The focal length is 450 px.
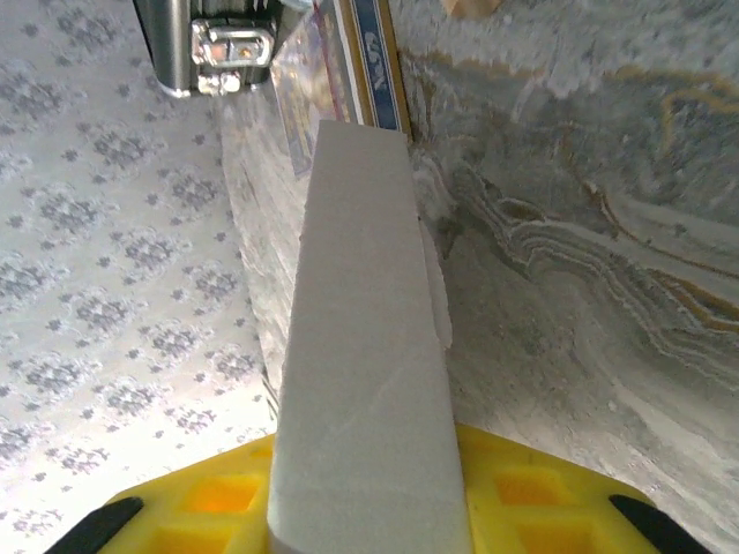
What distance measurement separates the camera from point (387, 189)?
4.39 inches

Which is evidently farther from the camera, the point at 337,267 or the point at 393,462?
the point at 337,267

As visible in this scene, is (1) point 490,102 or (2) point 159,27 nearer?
(1) point 490,102

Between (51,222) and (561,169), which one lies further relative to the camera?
(51,222)

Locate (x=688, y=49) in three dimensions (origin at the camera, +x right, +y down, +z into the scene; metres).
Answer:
(0.058, -0.042, 0.081)

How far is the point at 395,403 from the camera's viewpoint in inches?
2.80

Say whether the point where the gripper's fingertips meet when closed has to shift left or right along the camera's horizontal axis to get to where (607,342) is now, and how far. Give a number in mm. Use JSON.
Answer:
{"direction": "right", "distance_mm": 58}

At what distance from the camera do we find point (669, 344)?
0.099 meters

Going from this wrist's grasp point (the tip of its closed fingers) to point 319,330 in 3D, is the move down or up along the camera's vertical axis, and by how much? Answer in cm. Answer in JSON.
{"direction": "up", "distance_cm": 2.6}

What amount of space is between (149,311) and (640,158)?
54.1cm

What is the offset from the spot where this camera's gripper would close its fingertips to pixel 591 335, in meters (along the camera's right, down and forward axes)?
(0.056, -0.020, 0.023)

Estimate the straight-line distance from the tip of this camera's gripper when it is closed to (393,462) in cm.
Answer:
3.0

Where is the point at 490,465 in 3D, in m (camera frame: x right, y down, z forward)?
(0.019, 0.030, 0.072)

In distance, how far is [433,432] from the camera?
69mm

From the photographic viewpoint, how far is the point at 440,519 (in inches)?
2.39

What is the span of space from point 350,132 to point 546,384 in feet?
0.312

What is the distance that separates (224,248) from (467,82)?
1.525 feet

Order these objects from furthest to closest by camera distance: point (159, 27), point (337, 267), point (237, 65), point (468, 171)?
1. point (237, 65)
2. point (159, 27)
3. point (468, 171)
4. point (337, 267)

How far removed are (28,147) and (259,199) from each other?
0.258 m

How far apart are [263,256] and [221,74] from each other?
0.680ft

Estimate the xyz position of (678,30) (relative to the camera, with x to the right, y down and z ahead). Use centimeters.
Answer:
(5.7, -4.5, 8.2)

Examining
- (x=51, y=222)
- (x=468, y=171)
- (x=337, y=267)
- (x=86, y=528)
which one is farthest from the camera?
(x=51, y=222)

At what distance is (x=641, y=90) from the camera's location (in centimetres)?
9.0

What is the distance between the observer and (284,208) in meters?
0.328

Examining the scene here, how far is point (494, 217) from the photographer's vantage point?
0.138 m

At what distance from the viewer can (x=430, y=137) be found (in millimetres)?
155

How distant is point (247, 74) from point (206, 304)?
362mm
